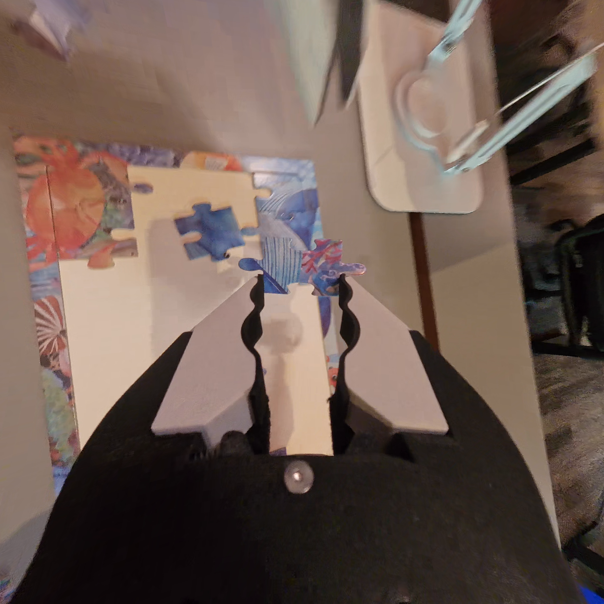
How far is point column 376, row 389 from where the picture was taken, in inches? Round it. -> 3 inches
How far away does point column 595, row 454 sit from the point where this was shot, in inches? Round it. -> 67 inches
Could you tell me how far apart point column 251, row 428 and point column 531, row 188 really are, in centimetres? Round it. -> 227 centimetres
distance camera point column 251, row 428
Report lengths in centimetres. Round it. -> 21 centimetres
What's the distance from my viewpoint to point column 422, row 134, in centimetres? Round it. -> 28 centimetres
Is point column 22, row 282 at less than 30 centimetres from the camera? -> Yes
